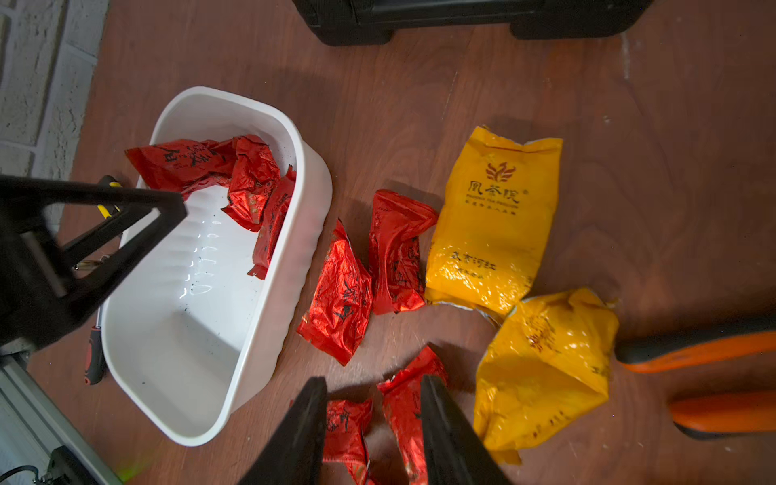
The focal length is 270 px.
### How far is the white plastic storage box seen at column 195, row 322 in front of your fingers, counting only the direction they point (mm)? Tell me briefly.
The white plastic storage box: 158 millimeters.

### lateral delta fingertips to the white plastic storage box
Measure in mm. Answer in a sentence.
That's 194 millimeters left.

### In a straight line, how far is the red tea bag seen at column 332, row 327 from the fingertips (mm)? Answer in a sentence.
I'd put it at 128 millimeters.

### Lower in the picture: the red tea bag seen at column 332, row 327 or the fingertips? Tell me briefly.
The fingertips are lower in the picture.

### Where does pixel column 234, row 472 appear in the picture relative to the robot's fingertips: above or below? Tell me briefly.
Pixel column 234, row 472 appears below the robot's fingertips in the picture.

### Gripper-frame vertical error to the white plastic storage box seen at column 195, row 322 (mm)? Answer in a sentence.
It's 116 millimeters down.

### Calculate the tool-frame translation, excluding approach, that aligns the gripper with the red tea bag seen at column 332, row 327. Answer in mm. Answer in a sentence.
Move 36 millimeters left and 68 millimeters down.

